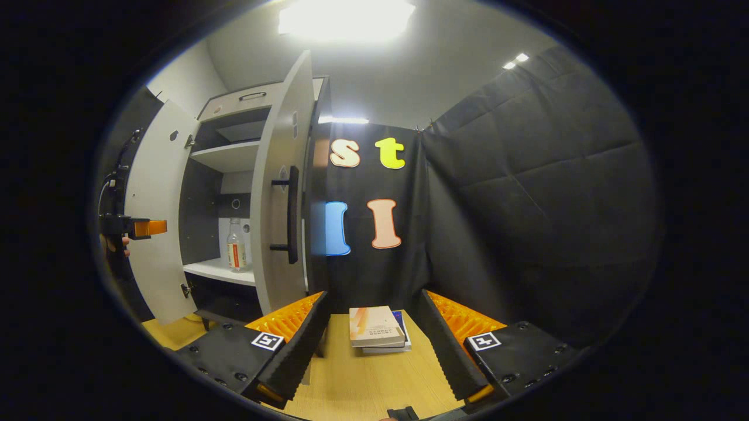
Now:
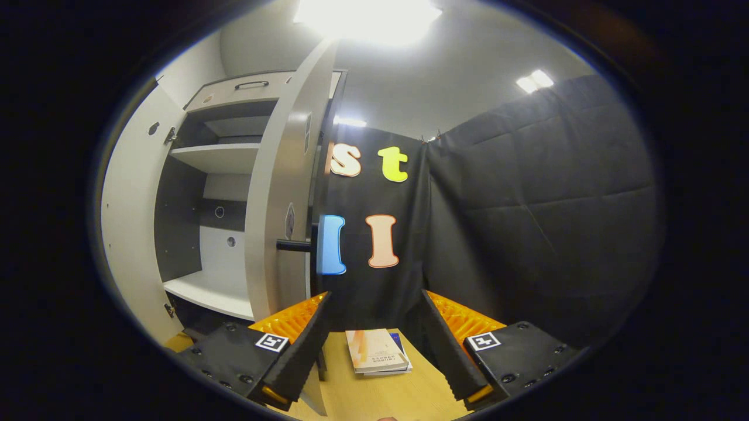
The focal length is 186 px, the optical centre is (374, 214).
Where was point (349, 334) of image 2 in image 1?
[351, 311]
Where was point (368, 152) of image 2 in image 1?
[366, 145]
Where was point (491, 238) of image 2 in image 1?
[485, 211]
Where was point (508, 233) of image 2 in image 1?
[499, 204]
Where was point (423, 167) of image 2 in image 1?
[420, 154]
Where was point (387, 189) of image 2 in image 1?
[385, 176]
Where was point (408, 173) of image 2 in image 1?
[405, 160]
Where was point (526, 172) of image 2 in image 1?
[510, 144]
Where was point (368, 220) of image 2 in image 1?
[370, 204]
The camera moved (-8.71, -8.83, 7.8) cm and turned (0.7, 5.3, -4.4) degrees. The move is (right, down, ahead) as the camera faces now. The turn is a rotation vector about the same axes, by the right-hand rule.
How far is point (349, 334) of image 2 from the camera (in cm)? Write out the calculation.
Match in image 1: (351, 311)
Lens distortion: too large to triangulate
Depth ≈ 60.2 cm
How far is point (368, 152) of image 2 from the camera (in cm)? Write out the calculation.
Match in image 1: (366, 145)
Lens distortion: too large to triangulate
Depth ≈ 106.5 cm
